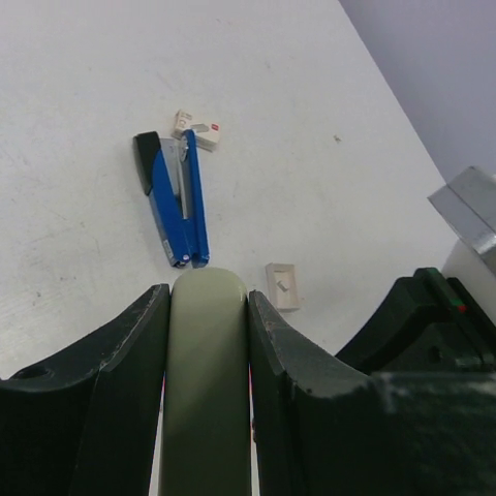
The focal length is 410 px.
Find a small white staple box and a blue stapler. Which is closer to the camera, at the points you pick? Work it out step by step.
Small white staple box: at (208, 129), depth ~ 46.6 cm
Blue stapler: at (168, 171), depth ~ 41.7 cm
Compare the depths: 41.7 < 46.6
Closer to the camera: blue stapler
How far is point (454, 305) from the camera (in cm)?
18.6
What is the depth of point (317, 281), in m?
0.487
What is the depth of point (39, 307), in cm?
35.2
